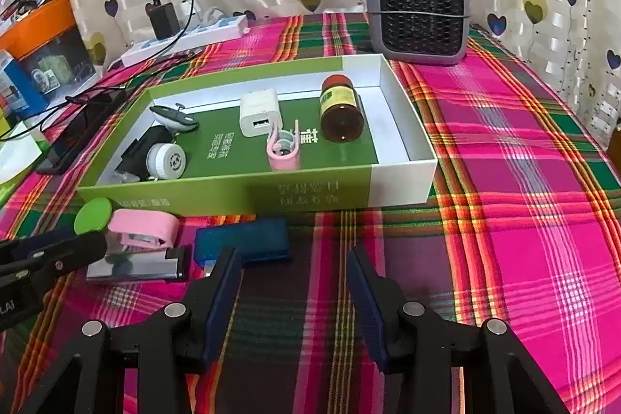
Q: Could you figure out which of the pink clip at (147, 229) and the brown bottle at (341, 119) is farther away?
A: brown bottle
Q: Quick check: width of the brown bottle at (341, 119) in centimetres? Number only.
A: 2.7
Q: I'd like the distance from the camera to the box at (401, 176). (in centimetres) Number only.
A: 14.6
